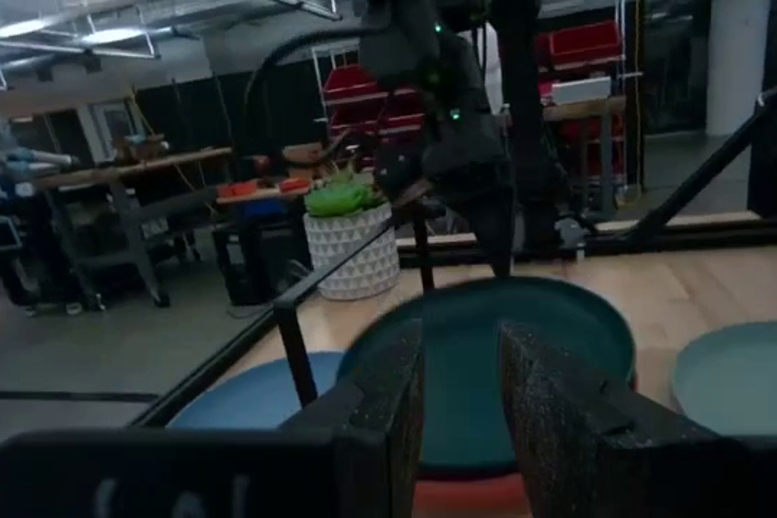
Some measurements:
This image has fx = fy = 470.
In this image, the grey plate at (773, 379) sits on the gripper's right.
The forward distance from the fingertips along the gripper's pointing direction to the grey plate is 18.0 cm.
